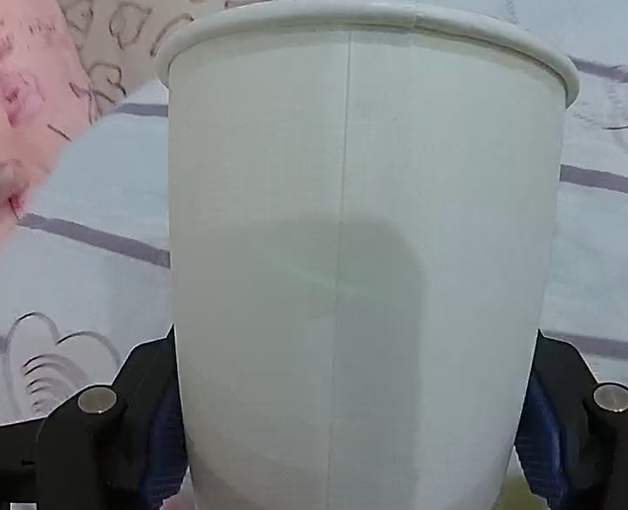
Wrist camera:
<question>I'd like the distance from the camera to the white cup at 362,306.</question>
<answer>about 2.8 in</answer>
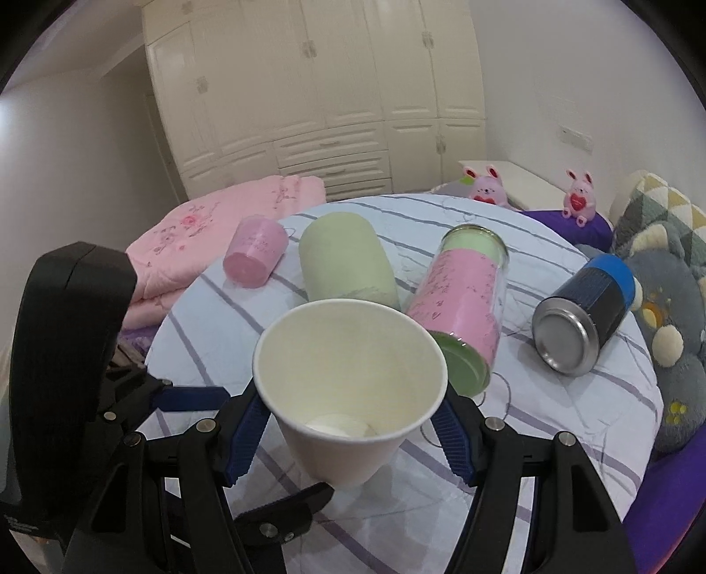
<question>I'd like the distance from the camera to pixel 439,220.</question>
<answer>about 13.8 in</answer>
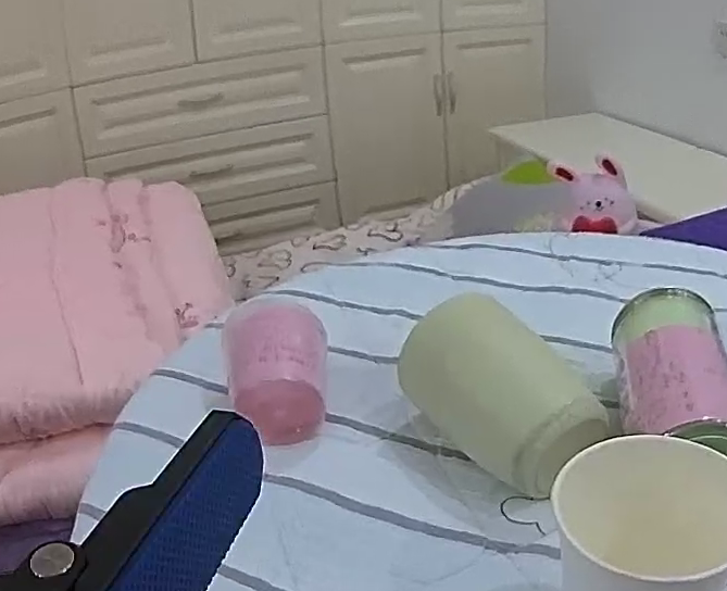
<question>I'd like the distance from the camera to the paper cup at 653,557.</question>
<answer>about 9.3 in</answer>
